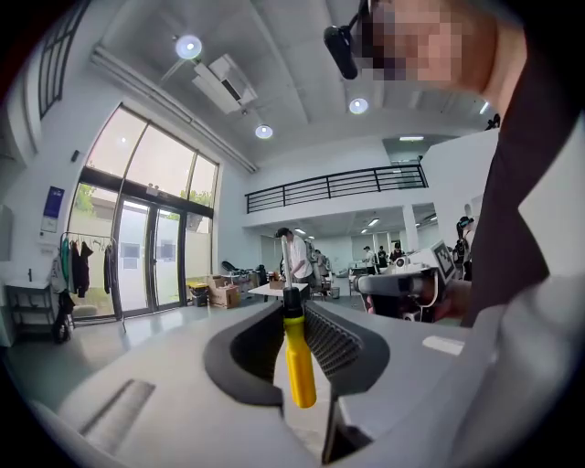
The distance between the lens and the spot at pixel 239,233 is 4.7 meters.
Looking through the camera, the spot at pixel 387,134 is about 3.5 meters away.
From where the picture was taken, the spot at pixel 222,256 is about 3.8 meters away.
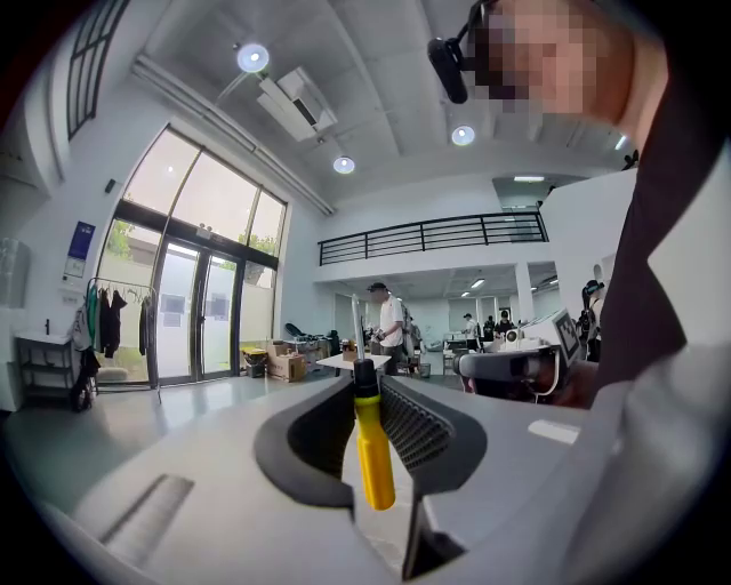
The distance between the lens and the spot at pixel 223,343 is 2.7 meters.
Looking through the camera, the spot at pixel 299,267 is about 4.4 meters away.
From where the picture was taken, the spot at pixel 454,234 is about 3.8 meters away.
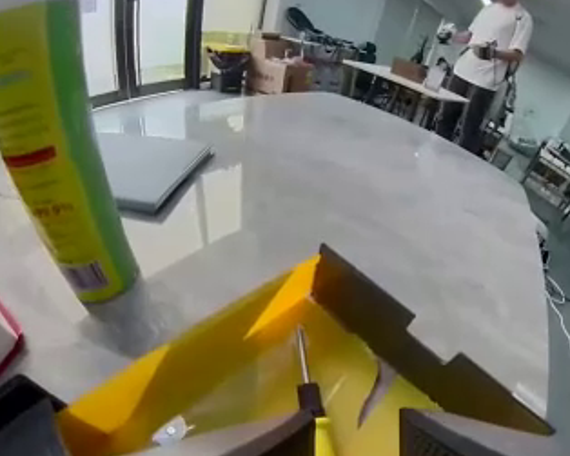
The distance between the lens and the spot at pixel 552,238 is 1.7 meters.
Looking through the camera, the spot at pixel 187,177 is about 0.3 meters away.
From where the picture was taken, the spot at pixel 393,160 is about 0.5 meters away.
